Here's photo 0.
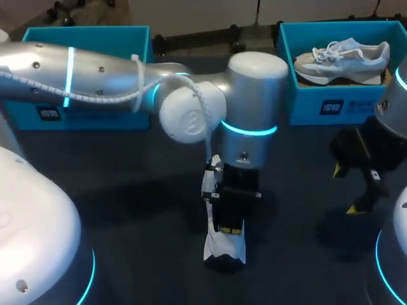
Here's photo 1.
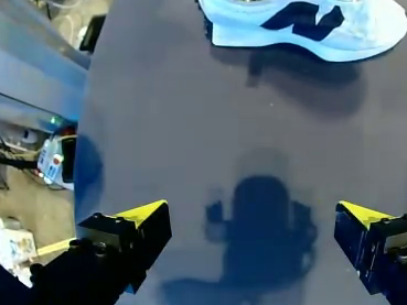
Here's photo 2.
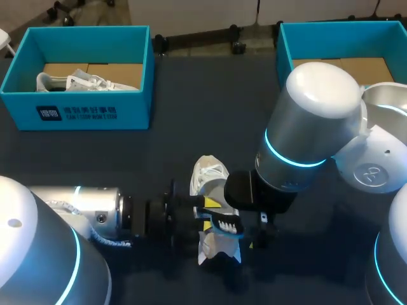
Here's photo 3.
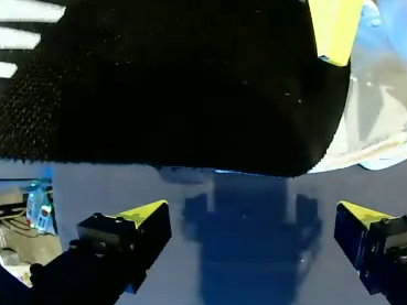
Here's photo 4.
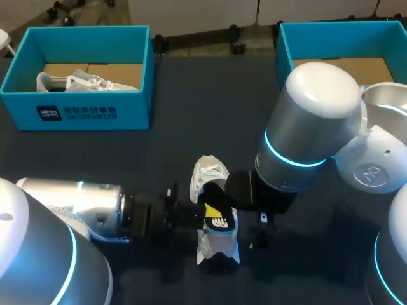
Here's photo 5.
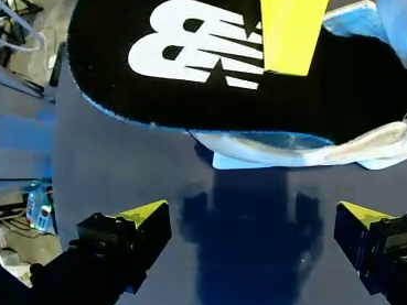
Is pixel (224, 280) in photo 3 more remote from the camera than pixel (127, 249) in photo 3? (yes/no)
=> yes
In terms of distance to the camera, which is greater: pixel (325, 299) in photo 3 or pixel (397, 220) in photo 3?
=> pixel (325, 299) in photo 3
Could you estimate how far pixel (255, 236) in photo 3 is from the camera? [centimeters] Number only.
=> 21.2
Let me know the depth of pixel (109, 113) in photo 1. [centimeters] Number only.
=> 33.9
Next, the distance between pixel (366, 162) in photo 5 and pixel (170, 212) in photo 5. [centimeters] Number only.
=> 19.6
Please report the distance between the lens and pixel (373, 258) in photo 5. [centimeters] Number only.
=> 6.0
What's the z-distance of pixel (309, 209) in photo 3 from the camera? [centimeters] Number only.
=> 20.1
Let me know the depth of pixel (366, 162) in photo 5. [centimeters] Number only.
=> 17.3
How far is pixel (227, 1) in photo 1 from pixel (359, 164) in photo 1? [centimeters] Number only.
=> 25.1
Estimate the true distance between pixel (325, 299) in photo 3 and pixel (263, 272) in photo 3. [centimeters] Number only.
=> 8.3
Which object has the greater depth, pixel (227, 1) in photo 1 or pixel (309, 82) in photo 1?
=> pixel (309, 82) in photo 1
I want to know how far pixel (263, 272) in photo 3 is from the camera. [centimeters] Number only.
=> 21.0
